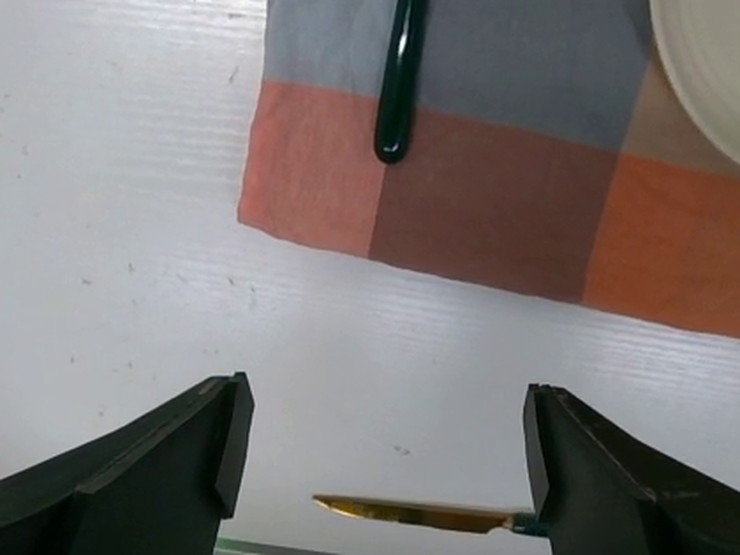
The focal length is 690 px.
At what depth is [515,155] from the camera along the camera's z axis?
313 mm

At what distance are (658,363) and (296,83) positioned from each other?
22.5cm

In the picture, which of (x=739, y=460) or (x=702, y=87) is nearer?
(x=702, y=87)

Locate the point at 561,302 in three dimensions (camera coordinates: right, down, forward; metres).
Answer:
(0.096, 0.012, 0.341)

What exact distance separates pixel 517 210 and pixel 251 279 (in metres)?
0.137

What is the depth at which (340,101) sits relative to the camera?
31.0 cm

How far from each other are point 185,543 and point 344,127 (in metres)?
0.227

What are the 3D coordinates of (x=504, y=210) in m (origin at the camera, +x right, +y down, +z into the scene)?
(0.063, -0.031, 0.323)

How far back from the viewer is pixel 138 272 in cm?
36.1

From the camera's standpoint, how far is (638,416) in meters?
0.360

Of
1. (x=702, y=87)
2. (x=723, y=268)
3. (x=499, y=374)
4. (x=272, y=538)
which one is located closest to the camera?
(x=702, y=87)

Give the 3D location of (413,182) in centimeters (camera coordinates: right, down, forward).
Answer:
(2.0, -4.4, 32.2)

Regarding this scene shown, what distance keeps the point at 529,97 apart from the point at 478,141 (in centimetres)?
2.9

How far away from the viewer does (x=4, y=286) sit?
0.372 metres

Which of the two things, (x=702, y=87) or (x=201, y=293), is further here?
(x=201, y=293)

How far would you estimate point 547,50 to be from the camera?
0.969ft

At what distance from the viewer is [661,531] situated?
7.3cm

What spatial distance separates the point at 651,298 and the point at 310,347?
0.174 meters

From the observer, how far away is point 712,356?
1.125 ft

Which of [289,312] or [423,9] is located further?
[289,312]

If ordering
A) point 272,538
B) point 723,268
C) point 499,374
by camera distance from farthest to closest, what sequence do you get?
point 272,538, point 499,374, point 723,268

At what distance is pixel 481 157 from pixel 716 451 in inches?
8.27

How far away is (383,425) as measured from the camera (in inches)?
14.94
